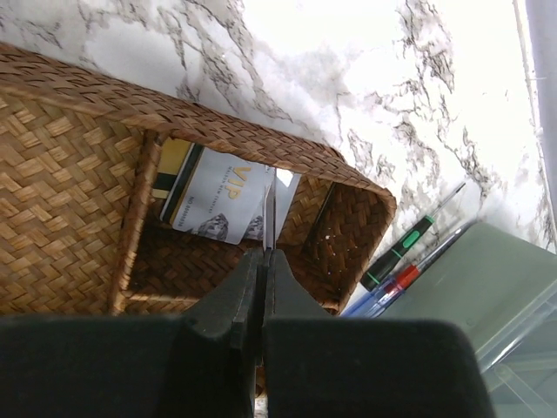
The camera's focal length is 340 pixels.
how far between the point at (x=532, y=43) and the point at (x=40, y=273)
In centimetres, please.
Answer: It's about 43.8 cm.
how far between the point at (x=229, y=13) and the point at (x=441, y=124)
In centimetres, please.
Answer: It's about 20.5 cm.
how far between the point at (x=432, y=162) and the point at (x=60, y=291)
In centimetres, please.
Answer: It's about 33.3 cm.
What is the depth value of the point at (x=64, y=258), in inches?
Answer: It's 9.5 in away.
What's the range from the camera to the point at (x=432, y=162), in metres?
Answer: The depth is 0.321 m.
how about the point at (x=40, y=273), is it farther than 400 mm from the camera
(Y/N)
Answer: N.
